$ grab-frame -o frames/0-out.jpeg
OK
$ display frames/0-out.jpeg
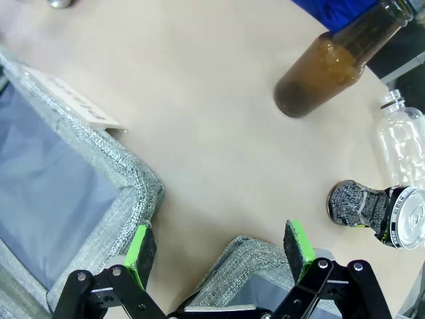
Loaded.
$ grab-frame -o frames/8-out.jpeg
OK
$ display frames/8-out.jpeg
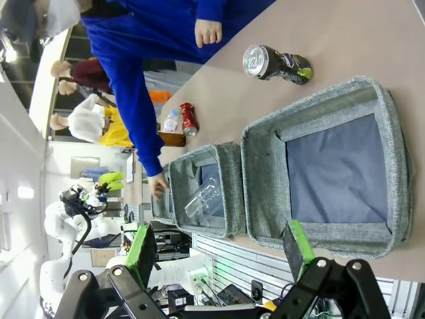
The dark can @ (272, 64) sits 14 in from the camera.
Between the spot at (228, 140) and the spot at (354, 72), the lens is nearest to the spot at (354, 72).
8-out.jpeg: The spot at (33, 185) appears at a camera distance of 149 in.
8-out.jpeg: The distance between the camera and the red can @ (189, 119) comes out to 33 in.
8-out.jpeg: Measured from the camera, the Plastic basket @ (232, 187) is 21 in away.
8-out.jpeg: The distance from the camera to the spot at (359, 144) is 13 in.
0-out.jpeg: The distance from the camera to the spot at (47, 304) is 8 in.
